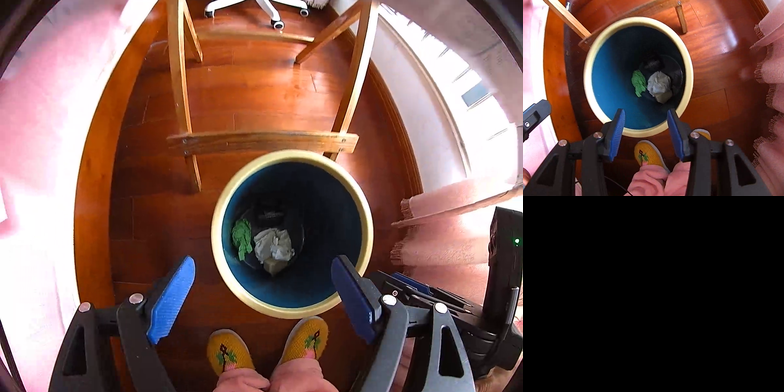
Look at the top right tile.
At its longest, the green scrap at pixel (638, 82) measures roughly 8.3 centimeters.
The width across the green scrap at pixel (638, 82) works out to 5.0 centimeters.
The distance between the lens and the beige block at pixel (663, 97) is 40.3 centimeters.
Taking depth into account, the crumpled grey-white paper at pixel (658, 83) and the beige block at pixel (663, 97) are 5.0 centimeters apart.
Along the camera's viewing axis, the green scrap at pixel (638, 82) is 43.6 centimeters out.
